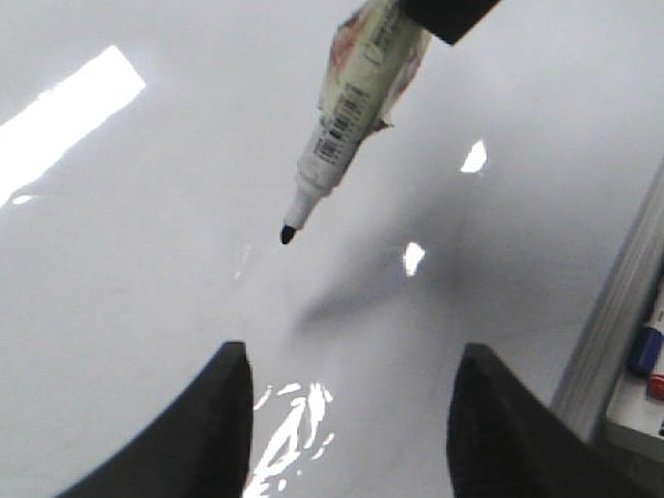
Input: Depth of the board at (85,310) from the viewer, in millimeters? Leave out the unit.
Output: 219
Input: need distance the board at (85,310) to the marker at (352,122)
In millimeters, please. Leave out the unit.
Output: 107
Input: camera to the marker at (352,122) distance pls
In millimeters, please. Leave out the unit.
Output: 186
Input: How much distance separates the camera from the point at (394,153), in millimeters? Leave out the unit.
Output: 285
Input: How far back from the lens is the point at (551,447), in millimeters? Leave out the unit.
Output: 82
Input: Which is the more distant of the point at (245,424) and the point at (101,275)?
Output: point at (101,275)
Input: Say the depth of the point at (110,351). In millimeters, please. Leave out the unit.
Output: 217
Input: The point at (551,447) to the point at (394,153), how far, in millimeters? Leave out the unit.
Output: 214
